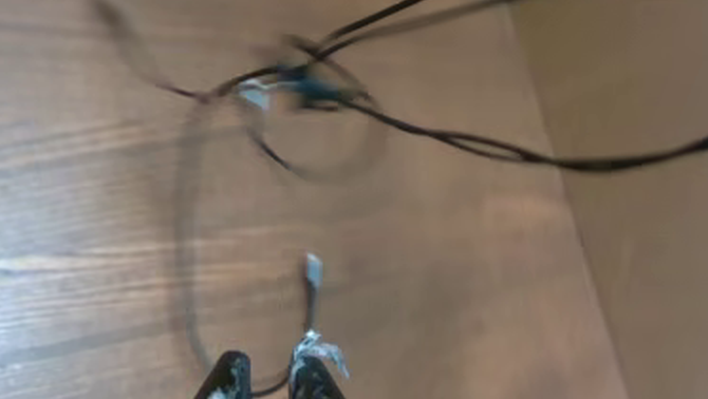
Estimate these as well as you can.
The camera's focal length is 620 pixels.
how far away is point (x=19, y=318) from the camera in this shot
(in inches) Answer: 18.3 in
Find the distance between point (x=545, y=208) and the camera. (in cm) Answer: 105.3 cm
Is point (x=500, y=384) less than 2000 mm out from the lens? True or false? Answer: True
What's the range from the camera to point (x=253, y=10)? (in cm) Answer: 71.9 cm
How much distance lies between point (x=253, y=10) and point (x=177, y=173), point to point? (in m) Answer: 0.243 m
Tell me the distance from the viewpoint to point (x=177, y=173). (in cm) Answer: 59.3 cm
